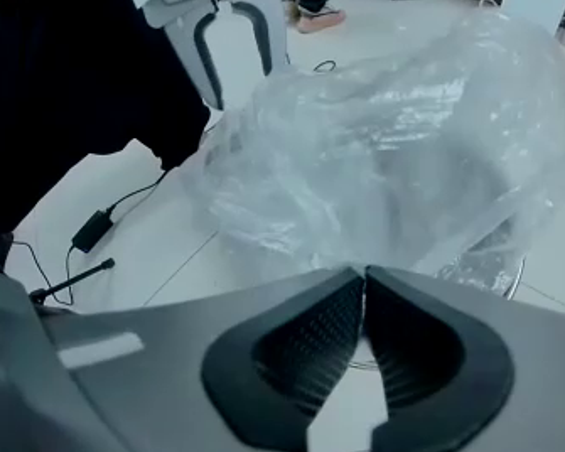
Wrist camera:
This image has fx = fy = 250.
Query: How far does the spot at pixel column 397, row 5 lie from the point of view of this shot (centimeters)? Tell me briefly.
Result: About 93.6 cm from the camera.
Query: Give the depth of the spot at pixel column 169, row 285 relative to the camera. Answer in centimeters. Tell me briefly.
Result: Roughly 59.6 cm.
Query: What's the extra depth of the spot at pixel column 375, row 7 beyond the spot at pixel column 156, row 267 (centimeters)? Tell me briefly.
Result: About 34.4 cm further away.
